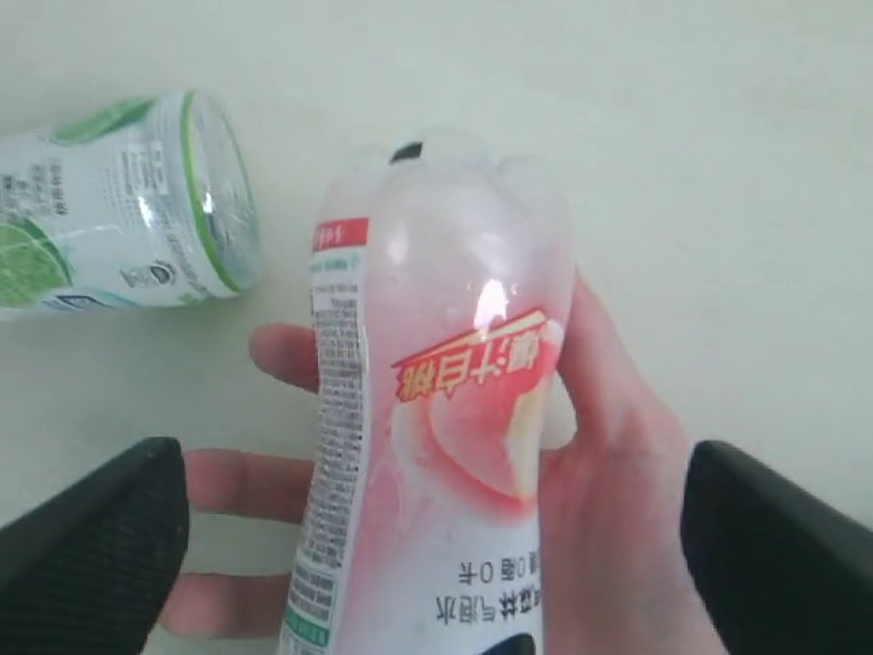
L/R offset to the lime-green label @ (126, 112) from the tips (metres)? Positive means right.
-0.096
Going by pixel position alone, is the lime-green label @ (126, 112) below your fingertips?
no
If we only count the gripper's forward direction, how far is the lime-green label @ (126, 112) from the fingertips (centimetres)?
11.9
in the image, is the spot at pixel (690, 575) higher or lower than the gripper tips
lower
